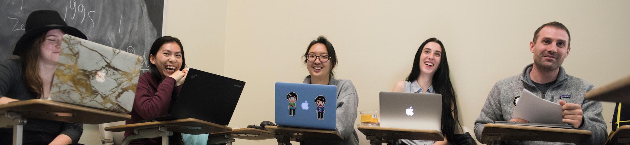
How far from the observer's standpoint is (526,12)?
12.7 ft

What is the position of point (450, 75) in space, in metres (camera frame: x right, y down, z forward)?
(1.10, 0.03, 4.00)

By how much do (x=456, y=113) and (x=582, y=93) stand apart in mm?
985

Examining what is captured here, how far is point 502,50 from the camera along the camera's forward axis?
389 centimetres

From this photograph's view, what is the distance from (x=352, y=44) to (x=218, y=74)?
1309 millimetres

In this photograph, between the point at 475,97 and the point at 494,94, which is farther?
the point at 475,97

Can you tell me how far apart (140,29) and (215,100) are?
1307 mm

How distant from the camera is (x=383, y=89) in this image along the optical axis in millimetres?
4219

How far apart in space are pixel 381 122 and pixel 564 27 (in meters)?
1.33

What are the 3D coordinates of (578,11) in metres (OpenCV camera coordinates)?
(2.01, -0.47, 3.75)

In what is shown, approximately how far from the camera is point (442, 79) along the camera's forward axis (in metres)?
3.80

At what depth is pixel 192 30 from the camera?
4199 mm

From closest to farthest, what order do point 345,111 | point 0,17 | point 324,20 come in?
point 0,17 < point 345,111 < point 324,20

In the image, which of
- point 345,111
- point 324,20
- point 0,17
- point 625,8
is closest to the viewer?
point 0,17

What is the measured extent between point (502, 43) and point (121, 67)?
2.91m

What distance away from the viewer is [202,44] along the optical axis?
4.34 m

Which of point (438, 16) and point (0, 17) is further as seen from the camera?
point (438, 16)

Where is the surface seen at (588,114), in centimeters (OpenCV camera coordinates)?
(156, 24, 280)

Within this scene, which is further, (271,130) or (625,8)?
(625,8)

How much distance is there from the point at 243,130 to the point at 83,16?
1.22 m

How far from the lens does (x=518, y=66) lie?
3838 millimetres

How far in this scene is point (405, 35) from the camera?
4191mm

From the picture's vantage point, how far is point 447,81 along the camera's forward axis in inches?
150
